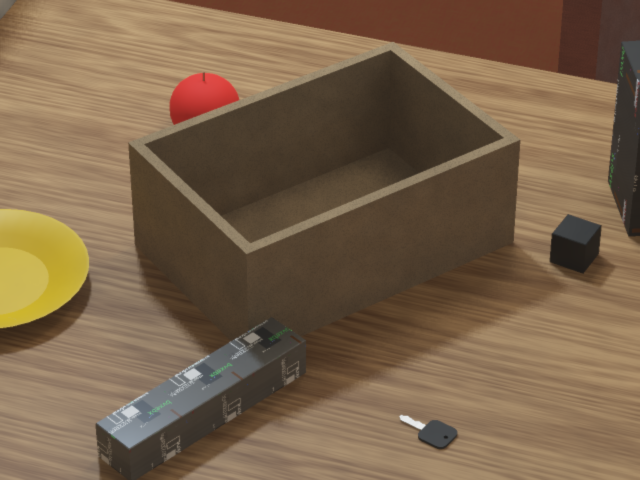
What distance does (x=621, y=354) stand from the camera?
201.4 centimetres

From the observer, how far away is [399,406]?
6.428ft

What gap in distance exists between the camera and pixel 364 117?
2215mm

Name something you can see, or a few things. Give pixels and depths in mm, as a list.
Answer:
- box (200,399): 1908 mm
- cube (575,243): 2088 mm

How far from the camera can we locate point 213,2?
4115mm

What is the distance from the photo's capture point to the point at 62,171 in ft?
7.324

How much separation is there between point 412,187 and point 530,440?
0.256 metres

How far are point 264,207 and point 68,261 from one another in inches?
8.08

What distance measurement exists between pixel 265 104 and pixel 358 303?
217 millimetres

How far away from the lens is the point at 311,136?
2186 millimetres

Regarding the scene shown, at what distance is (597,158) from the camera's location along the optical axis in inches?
88.56

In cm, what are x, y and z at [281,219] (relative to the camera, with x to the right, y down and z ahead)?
(-3.7, -2.0, 216.6)

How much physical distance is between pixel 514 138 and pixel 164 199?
0.326 meters

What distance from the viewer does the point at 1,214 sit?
7.041 ft

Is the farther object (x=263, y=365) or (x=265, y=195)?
(x=265, y=195)

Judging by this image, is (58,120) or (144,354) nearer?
(144,354)

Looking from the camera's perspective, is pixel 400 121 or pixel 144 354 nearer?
pixel 144 354

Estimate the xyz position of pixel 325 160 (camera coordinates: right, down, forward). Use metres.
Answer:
(0.005, -0.078, 2.215)
